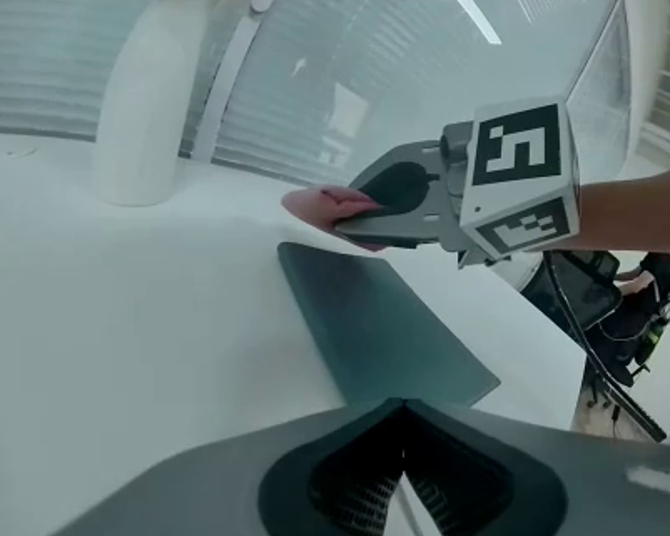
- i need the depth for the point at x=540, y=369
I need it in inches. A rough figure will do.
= 10
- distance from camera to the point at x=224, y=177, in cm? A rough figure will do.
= 40
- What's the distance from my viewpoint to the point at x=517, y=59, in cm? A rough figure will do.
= 52
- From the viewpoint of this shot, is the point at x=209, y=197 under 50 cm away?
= Yes
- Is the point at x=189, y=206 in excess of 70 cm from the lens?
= No
